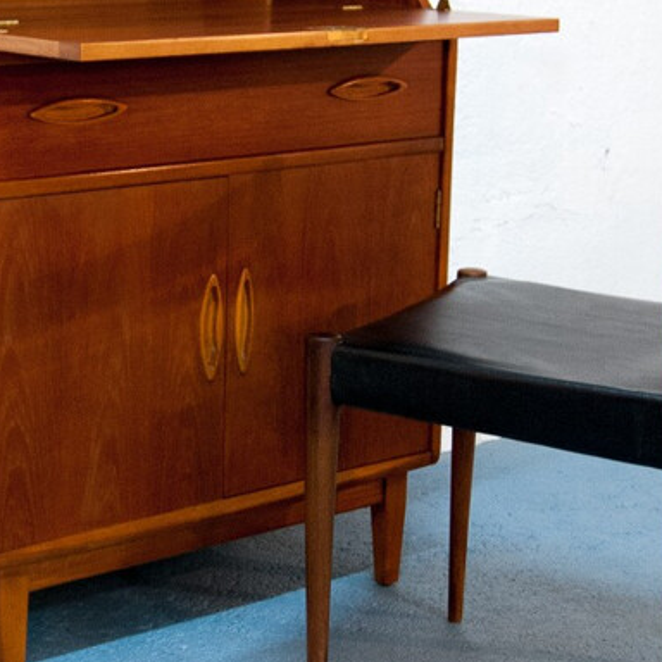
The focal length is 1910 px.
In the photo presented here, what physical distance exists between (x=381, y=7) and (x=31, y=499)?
3.05ft

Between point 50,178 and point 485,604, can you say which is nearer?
point 50,178

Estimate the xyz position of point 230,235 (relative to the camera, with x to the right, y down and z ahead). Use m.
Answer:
(-0.14, -0.13, 2.60)

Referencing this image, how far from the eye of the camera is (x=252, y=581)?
2977 mm

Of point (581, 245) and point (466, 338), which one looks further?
point (581, 245)

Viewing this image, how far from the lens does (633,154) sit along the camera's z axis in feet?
13.0

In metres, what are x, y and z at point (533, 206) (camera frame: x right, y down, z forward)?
(0.40, -0.25, 3.76)

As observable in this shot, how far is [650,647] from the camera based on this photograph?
2765 mm

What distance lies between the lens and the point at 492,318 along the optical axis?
99.5 inches

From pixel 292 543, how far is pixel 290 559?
74 millimetres

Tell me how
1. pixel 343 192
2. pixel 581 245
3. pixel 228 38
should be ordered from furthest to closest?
pixel 581 245 > pixel 343 192 > pixel 228 38

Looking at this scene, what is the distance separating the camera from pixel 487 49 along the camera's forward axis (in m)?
3.59

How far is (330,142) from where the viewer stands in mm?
2708

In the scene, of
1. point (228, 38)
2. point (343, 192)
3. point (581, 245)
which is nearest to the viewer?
point (228, 38)

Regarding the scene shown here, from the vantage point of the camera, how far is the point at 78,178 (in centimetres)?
242

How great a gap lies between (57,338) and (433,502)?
1.10 meters

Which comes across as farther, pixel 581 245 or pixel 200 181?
pixel 581 245

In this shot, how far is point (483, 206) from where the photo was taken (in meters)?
3.66

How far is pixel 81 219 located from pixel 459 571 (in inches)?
31.1

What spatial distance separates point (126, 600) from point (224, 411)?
0.40 meters

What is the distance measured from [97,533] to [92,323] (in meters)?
0.29

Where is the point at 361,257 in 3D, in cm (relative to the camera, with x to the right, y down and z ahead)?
(4, -11, 279)

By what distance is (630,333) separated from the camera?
2.46m
